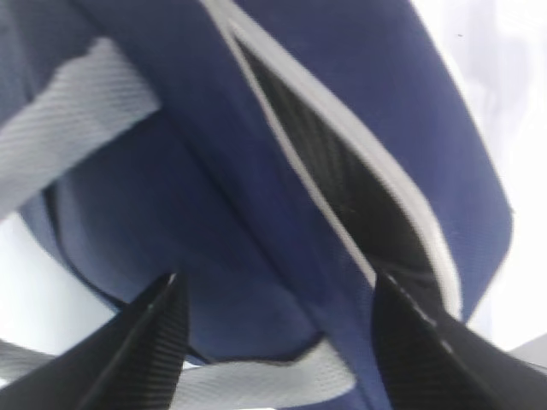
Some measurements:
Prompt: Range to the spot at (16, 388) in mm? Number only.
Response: 66

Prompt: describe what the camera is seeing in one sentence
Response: A navy blue fabric item with light grey straps and trim lies on a pale surface, with two dark gripper fingers at the bottom of the view.

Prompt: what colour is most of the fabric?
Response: Navy blue

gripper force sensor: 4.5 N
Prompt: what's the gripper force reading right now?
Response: 4.5 N

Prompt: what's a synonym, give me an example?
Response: A synonym is a word with nearly the same meaning as another, like "quick" and "fast".

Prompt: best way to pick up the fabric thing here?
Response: Pinch a strap or fabric edge gently, then lift slowly

